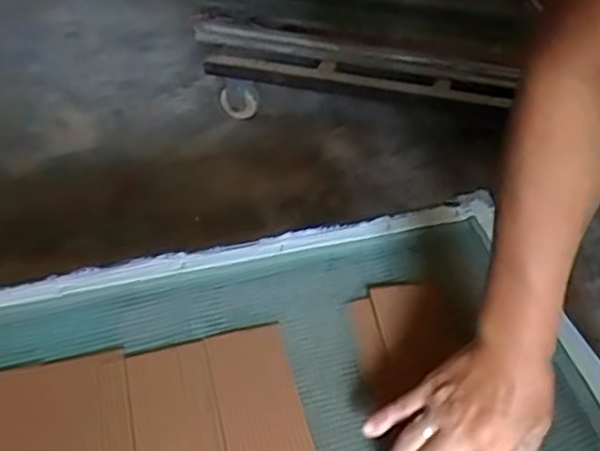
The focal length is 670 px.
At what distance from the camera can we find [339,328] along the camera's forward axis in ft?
2.047

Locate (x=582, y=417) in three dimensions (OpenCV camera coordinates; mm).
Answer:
(225, 153, 528)

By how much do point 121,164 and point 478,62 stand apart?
0.854 m

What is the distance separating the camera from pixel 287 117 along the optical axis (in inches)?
66.35

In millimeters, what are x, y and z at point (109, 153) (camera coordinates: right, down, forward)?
(-463, -175, 1626)

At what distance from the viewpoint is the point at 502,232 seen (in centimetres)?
45.4

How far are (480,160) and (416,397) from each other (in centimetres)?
115.8

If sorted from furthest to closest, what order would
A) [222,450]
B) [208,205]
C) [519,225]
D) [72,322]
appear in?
1. [208,205]
2. [72,322]
3. [222,450]
4. [519,225]

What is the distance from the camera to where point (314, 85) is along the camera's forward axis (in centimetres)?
156.8

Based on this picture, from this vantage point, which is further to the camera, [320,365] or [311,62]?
[311,62]

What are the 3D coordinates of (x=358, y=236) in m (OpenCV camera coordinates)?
(0.059, 0.011, 0.681)

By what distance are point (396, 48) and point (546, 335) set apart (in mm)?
1120

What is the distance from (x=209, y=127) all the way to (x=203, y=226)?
40.2cm

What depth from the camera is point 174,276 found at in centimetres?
64.6

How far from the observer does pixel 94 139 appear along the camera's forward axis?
163.4 cm

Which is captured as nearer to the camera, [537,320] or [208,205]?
[537,320]

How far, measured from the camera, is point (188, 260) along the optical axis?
653 millimetres

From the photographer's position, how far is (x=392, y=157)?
160.0 centimetres

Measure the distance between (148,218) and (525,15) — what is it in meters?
0.905

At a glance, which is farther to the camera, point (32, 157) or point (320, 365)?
point (32, 157)

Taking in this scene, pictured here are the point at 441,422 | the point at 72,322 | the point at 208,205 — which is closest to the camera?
the point at 441,422

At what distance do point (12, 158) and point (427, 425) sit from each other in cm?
130.7

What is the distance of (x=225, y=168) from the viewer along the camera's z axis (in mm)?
1577
